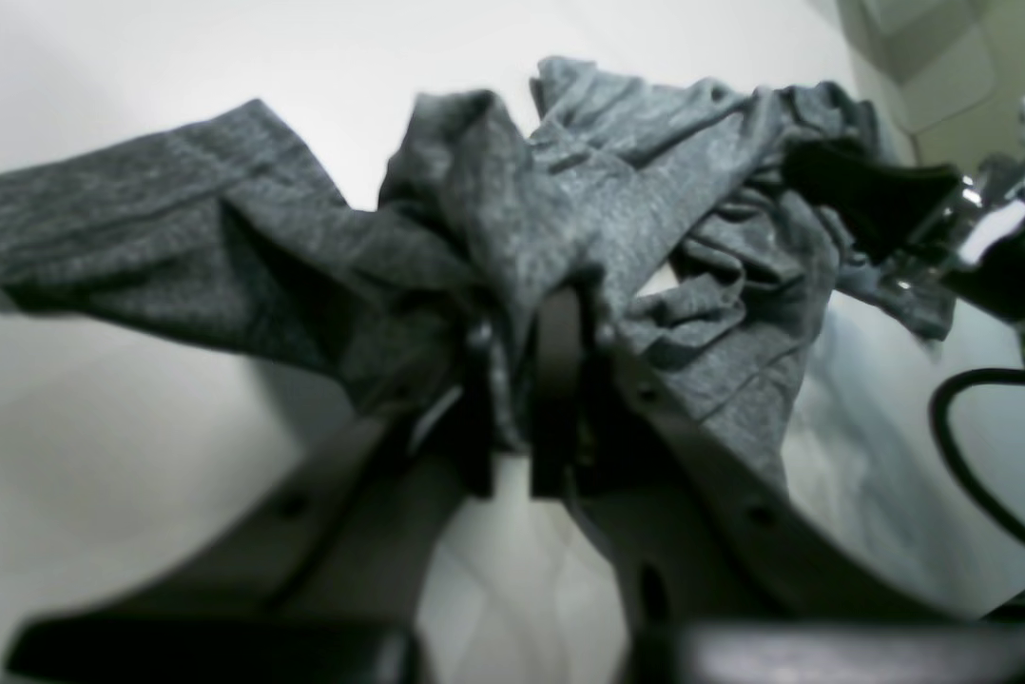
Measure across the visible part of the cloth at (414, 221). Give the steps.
Actual size ≈ 41.6 cm
Edge pixels: (56, 163), (832, 289)
Size in the image = sqrt((832 - 56)^2 + (289 - 163)^2) = 786 px
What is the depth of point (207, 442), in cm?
15.9
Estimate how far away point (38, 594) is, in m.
0.129
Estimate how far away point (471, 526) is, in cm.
20.1
